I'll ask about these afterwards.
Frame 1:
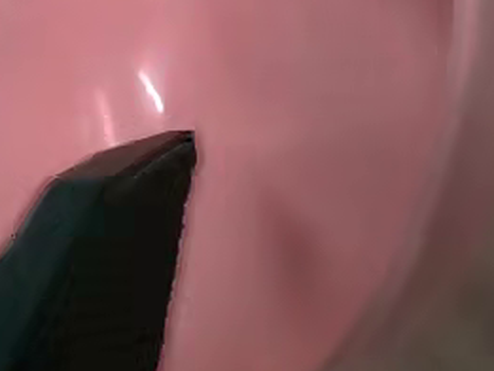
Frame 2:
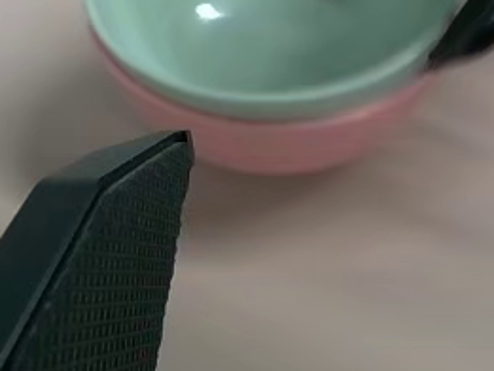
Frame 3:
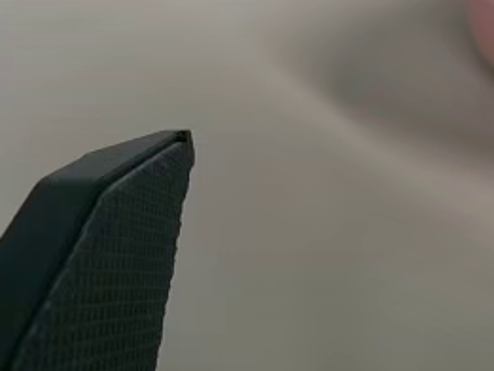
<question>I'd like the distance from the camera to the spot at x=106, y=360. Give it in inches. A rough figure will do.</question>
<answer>3 in</answer>
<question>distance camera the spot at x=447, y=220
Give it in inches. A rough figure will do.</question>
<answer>10 in</answer>
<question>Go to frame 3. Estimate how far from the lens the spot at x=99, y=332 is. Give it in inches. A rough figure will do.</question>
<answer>3 in</answer>
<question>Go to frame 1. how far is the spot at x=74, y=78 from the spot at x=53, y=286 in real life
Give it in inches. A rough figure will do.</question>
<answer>5 in</answer>
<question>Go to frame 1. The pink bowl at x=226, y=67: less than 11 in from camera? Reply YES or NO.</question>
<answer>YES</answer>
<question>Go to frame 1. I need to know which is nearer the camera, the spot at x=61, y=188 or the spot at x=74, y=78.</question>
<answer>the spot at x=61, y=188</answer>
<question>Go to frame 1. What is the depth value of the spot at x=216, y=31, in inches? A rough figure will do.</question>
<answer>7 in</answer>
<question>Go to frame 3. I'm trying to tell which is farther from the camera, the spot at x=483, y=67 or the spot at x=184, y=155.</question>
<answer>the spot at x=483, y=67</answer>
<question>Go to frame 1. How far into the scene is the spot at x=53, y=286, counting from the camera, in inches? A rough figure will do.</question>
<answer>3 in</answer>
